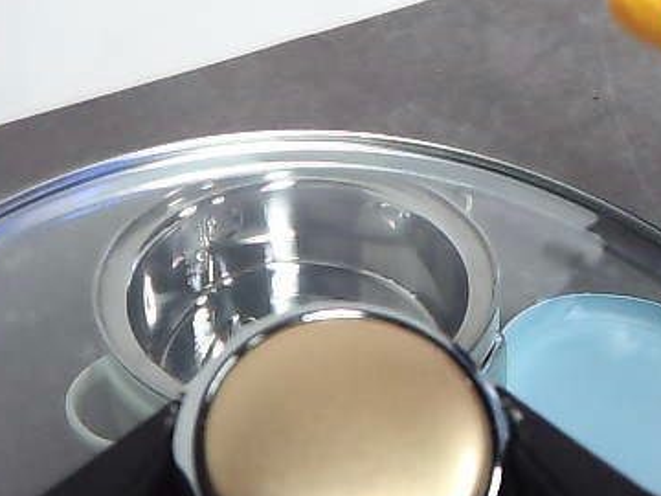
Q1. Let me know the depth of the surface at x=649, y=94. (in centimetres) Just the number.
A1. 86.5

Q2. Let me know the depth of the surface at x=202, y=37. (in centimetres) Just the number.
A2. 92.5

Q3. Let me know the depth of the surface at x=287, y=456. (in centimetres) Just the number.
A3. 9.6

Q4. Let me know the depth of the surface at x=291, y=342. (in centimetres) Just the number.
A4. 10.8

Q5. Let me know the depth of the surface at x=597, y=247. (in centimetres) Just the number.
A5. 19.8

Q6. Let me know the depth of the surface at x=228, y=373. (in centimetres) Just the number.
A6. 10.5

